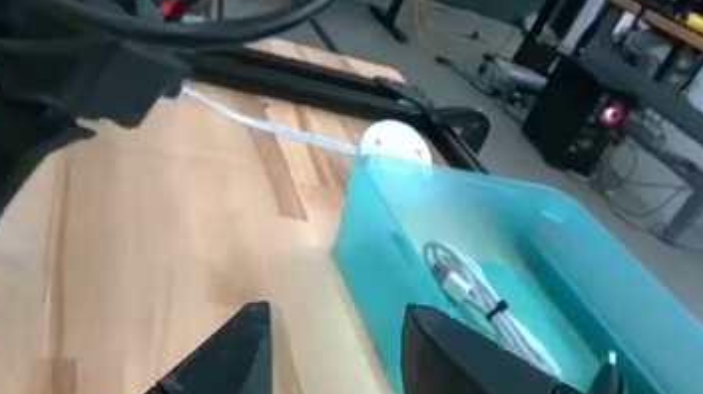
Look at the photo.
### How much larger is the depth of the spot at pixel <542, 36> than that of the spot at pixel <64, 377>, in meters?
4.38 m.

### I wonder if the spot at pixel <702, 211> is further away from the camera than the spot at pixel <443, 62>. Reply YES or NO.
NO.

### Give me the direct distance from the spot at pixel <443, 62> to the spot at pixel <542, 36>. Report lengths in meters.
0.74 m.

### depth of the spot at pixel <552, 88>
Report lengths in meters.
3.70 m.

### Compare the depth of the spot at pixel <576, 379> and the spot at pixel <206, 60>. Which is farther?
The spot at pixel <206, 60>.

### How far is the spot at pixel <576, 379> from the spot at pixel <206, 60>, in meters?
0.41 m.

